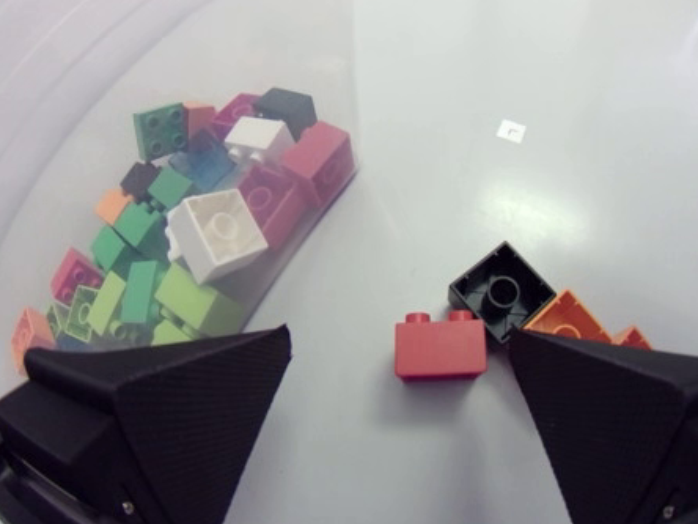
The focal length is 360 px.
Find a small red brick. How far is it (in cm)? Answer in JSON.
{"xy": [439, 345], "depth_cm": 12.0}
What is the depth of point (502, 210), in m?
0.18
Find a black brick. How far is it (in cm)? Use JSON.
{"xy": [503, 287], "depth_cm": 13.7}
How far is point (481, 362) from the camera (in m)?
0.12
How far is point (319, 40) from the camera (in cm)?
10.7
